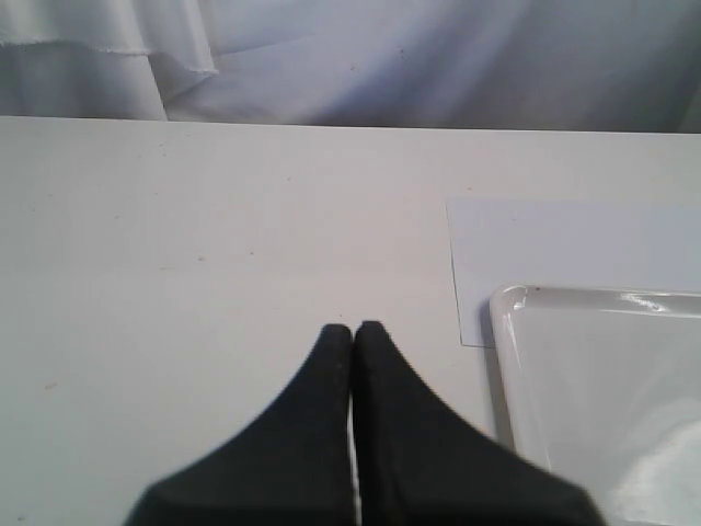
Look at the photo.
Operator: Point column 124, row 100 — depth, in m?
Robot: Around 0.840 meters.
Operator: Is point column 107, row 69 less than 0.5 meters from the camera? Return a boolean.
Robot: false
